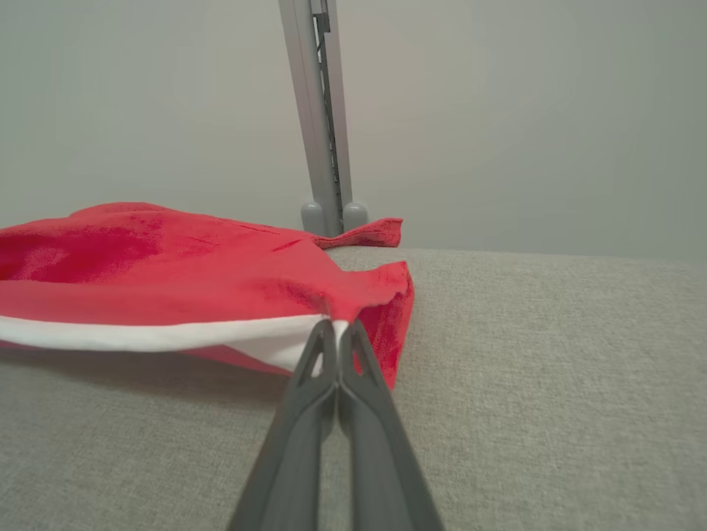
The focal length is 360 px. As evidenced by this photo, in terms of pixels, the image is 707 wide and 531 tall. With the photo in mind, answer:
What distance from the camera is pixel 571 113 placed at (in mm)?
454

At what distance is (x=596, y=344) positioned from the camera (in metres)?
0.19

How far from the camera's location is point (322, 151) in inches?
21.78

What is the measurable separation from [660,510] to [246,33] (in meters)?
0.57

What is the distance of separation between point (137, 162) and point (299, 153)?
29.6 cm

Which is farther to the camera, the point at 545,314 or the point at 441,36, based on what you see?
the point at 441,36

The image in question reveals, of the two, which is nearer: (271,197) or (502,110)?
(502,110)

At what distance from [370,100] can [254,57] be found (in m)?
0.16

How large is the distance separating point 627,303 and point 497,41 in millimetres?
343

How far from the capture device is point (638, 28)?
0.39 metres

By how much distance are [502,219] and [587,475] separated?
18.21 inches

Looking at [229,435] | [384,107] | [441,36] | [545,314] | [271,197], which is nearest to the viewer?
[229,435]

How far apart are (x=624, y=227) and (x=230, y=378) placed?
22.24 inches

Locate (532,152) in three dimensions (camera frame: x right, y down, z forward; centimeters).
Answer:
(22.8, -14.3, 49.0)

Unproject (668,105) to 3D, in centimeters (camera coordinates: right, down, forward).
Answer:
(35.0, -17.8, 42.8)

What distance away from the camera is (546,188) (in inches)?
20.21

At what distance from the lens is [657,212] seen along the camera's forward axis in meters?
0.50

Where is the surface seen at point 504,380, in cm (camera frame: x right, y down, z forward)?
(7.1, 5.4, 17.2)

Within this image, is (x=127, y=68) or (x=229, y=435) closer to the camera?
(x=229, y=435)

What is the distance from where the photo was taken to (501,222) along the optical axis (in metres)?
0.56

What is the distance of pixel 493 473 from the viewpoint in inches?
5.40

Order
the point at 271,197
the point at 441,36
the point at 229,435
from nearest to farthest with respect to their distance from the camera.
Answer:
the point at 229,435, the point at 441,36, the point at 271,197

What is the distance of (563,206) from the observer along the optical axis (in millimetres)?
524
